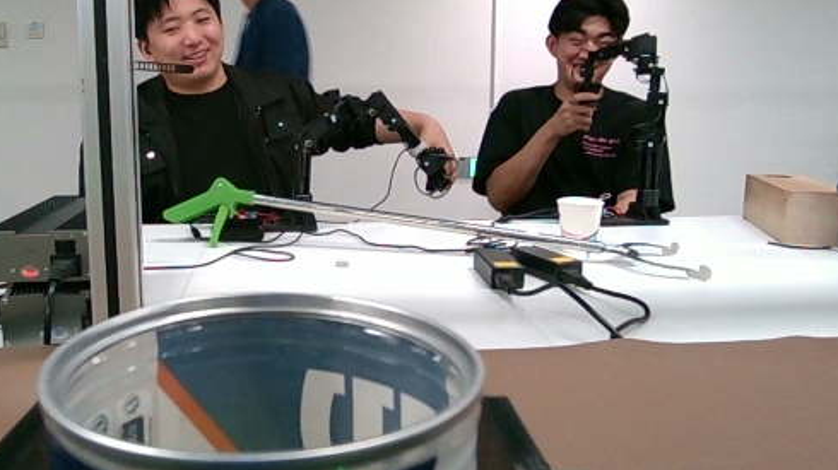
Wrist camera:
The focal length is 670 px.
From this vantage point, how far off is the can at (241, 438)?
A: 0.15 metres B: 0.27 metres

A

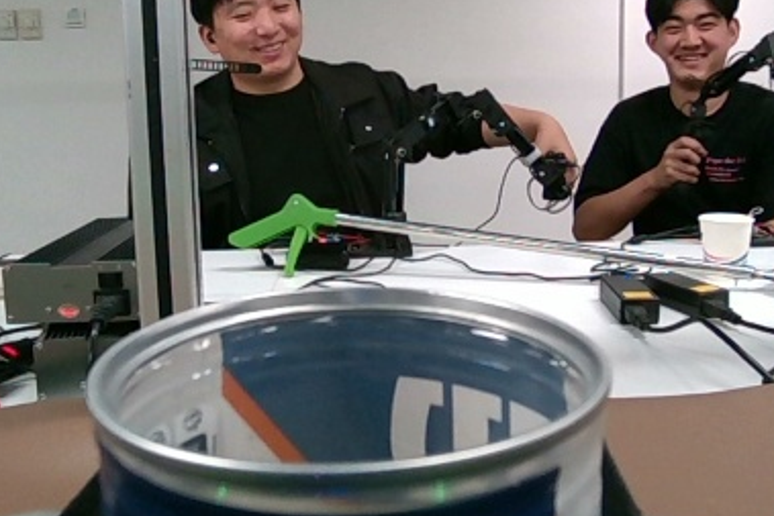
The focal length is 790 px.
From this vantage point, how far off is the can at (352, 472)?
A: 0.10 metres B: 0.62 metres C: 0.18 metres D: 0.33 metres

A

